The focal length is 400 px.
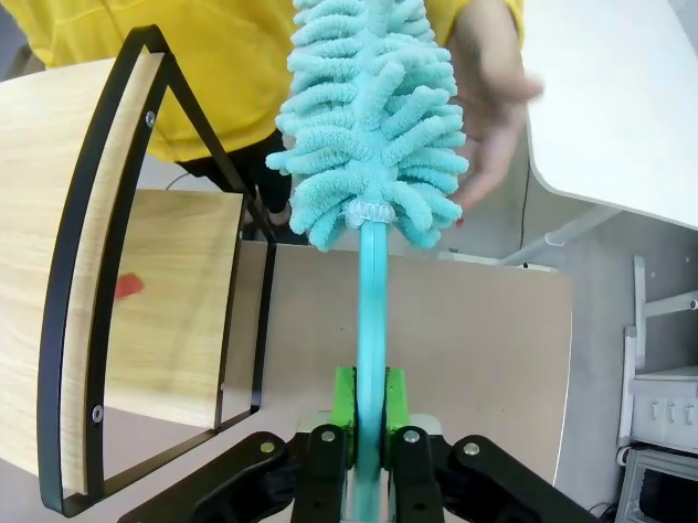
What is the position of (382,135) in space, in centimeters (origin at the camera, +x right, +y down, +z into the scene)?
(1.2, -4.4, 13.3)

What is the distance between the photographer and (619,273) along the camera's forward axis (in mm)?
1388

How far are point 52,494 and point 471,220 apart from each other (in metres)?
1.451

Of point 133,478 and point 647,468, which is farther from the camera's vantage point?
point 647,468

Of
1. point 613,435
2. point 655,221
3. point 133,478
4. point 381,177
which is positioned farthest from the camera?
point 655,221

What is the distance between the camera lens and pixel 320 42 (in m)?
0.137

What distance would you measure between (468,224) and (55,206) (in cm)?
139.7

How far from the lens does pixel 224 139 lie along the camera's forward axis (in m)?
0.620

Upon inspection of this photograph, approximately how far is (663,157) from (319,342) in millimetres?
679

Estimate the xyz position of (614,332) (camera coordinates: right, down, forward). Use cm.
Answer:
(106.2, 27.7, 132.8)

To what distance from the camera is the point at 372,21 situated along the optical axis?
132mm

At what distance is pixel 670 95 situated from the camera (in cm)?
58.8

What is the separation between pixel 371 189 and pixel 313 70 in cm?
5.1

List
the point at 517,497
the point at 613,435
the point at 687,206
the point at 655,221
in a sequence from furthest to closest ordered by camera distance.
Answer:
the point at 655,221
the point at 613,435
the point at 687,206
the point at 517,497

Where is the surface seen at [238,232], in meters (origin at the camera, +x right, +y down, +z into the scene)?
(-0.093, -0.025, 0.326)

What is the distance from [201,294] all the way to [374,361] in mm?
226

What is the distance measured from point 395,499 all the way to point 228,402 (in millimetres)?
413

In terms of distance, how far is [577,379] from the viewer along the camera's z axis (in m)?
1.285

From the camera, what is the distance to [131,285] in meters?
0.310

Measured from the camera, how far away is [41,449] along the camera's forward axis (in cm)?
9.9

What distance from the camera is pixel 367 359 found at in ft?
0.413

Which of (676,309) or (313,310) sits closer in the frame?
(313,310)

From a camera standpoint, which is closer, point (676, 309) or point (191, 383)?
point (191, 383)
